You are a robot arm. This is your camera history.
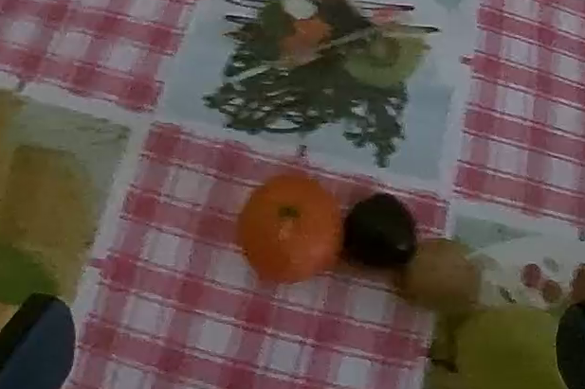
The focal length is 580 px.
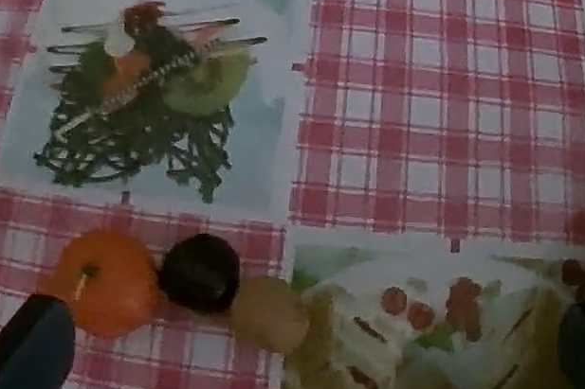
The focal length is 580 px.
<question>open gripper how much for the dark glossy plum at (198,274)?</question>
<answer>2.7 centimetres</answer>
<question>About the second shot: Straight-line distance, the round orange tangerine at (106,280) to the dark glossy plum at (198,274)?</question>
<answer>3.0 centimetres</answer>
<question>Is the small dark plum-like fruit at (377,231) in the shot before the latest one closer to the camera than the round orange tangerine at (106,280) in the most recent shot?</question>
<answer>Nope</answer>
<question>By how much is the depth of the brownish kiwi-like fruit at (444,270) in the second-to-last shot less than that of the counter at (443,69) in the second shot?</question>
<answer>3.4 centimetres</answer>
